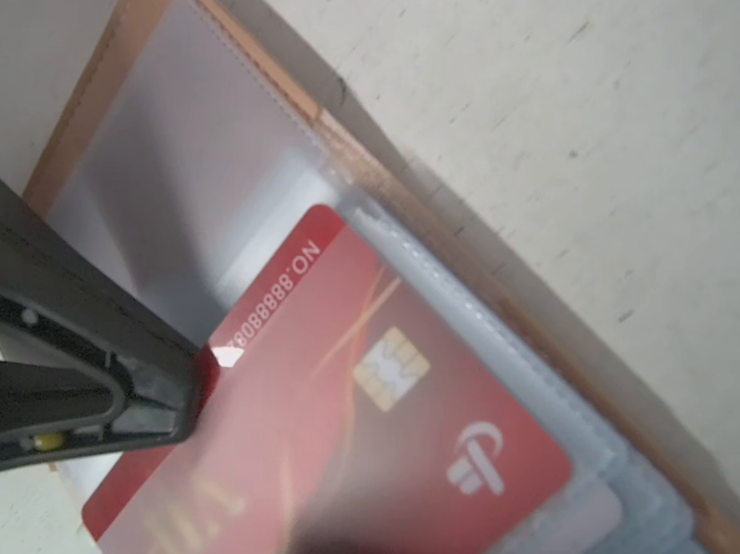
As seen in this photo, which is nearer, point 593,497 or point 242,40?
point 593,497

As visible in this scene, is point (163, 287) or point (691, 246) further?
point (163, 287)

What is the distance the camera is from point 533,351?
0.095 meters

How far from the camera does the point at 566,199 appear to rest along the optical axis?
9.6 centimetres

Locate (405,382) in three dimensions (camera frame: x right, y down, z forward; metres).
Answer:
(0.005, 0.016, 0.095)

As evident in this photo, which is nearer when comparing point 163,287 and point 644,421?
point 644,421

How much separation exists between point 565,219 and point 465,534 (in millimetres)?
48

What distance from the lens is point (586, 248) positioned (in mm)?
95

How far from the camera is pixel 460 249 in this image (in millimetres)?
101

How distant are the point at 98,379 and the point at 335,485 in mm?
45

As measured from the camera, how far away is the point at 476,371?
0.310 ft

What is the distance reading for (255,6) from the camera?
0.371 feet

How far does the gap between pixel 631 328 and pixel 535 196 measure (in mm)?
23

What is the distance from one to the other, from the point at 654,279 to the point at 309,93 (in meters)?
0.063

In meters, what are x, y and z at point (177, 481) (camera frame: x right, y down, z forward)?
(-0.038, 0.038, 0.105)

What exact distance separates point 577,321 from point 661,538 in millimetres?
29

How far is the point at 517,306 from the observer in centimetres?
9.8

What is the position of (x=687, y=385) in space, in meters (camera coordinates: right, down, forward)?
(0.042, 0.014, 0.091)

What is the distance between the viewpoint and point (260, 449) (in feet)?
0.330

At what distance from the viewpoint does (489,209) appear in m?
0.099
